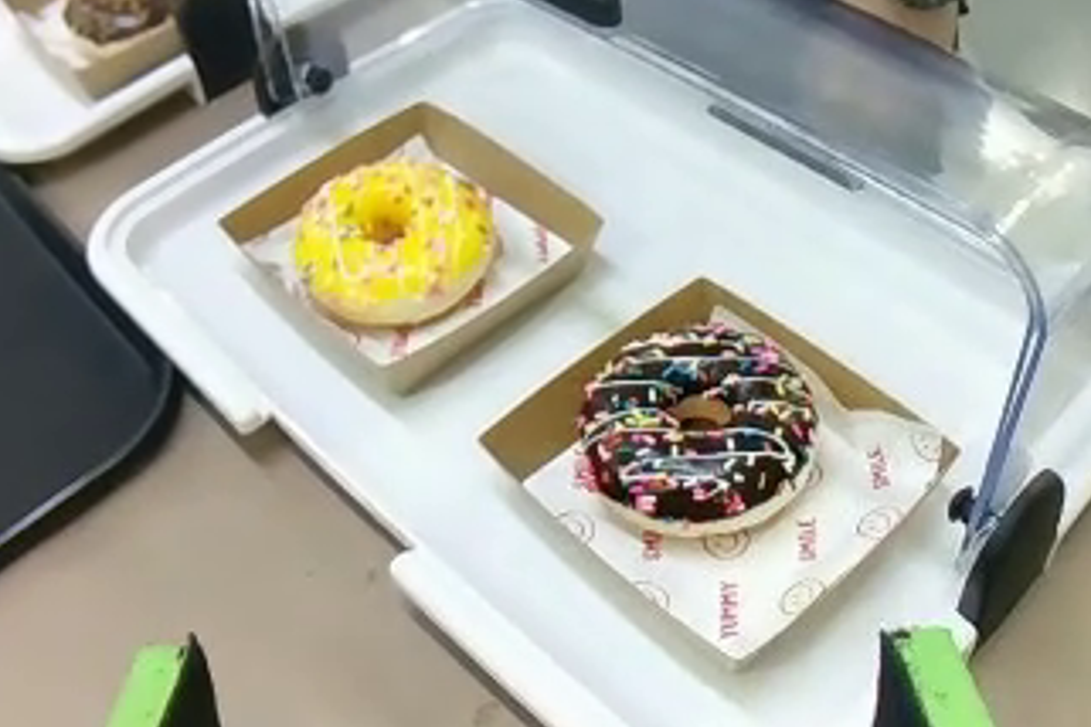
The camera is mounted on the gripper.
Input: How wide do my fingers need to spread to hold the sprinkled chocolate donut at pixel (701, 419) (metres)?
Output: 0.092 m
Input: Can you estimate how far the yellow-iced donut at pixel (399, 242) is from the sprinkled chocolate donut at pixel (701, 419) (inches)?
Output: 6.6 in
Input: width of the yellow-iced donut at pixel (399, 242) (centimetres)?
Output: 9.6 cm
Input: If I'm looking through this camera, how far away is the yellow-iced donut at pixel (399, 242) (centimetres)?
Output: 55.7 cm
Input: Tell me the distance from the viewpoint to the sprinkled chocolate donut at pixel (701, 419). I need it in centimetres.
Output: 48.7 cm
